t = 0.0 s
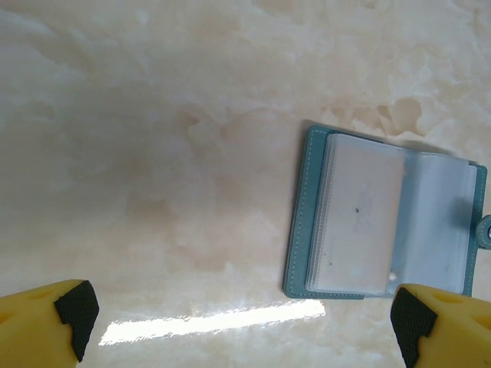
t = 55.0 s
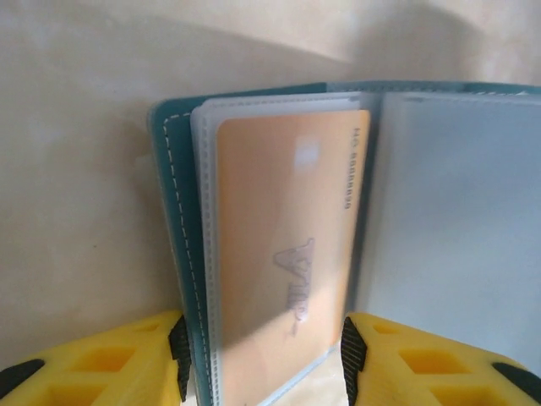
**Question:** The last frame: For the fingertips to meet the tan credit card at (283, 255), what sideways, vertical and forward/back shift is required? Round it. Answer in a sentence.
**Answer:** It's 0 cm to the right, 2 cm up and 1 cm forward.

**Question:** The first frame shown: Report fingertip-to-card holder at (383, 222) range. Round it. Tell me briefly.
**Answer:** Approximately 14 cm.

